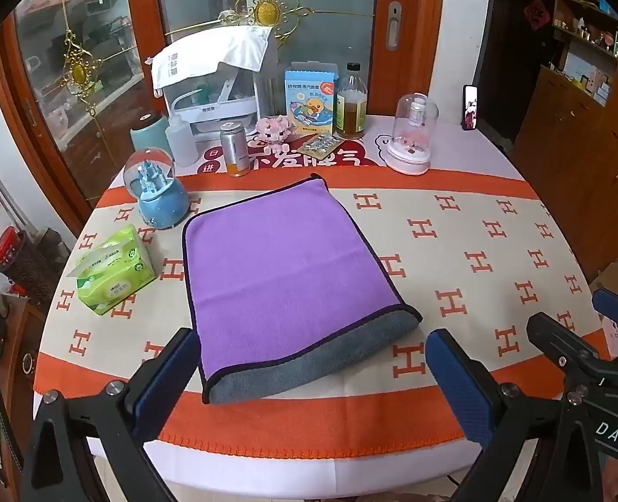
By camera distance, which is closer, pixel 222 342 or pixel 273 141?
pixel 222 342

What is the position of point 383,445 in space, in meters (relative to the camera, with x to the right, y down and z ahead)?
(0.089, 0.231, 0.250)

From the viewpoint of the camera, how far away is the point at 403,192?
1.702 feet

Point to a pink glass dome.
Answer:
(413, 138)

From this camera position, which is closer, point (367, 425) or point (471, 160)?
point (367, 425)

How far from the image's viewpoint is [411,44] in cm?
57.7

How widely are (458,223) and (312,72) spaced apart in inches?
18.39

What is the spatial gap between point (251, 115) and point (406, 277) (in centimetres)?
53.5

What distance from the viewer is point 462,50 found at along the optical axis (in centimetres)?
55.4

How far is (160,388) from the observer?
0.075 m

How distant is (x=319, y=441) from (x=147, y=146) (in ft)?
2.242

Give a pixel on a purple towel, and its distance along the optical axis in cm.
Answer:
[281,265], 40.7 cm

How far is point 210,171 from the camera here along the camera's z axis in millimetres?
577

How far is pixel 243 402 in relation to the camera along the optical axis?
287mm

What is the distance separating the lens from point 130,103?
122.4 centimetres

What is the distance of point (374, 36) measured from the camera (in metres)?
0.574

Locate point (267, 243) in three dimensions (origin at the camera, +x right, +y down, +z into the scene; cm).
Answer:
(-6.6, -1.2, 43.2)

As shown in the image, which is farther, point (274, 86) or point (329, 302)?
point (274, 86)

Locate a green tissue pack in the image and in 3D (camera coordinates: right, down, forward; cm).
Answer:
(113,271), at (-30.1, 3.1, 33.4)

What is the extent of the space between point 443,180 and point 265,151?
1.377ft
